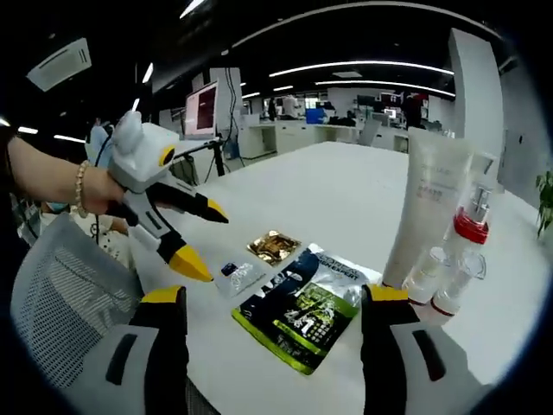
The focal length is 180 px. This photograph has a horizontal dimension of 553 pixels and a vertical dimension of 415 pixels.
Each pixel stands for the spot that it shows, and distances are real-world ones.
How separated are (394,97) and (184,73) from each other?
4.775 meters

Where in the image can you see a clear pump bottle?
[472, 226]

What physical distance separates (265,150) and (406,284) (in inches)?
150.46

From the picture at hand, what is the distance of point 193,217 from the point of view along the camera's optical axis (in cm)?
40.6

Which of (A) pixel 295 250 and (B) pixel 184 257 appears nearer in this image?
(B) pixel 184 257

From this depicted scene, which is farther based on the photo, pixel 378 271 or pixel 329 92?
pixel 329 92

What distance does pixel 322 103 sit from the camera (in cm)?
465.9

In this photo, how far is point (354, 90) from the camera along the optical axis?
400.2 cm

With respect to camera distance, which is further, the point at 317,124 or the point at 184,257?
the point at 317,124

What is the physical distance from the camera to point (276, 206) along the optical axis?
16.19 inches

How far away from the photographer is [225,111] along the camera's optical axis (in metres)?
3.534

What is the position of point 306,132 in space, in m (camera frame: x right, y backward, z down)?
(0.479, -2.538, -1.126)

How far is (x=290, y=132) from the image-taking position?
108.12 inches

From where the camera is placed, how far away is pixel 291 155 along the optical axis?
84.0 cm

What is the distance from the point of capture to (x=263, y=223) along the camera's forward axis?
0.356 m

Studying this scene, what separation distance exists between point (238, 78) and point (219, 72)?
1.658ft

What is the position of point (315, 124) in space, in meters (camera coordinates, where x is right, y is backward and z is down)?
(0.632, -2.524, -1.279)

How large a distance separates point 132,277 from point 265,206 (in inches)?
12.54
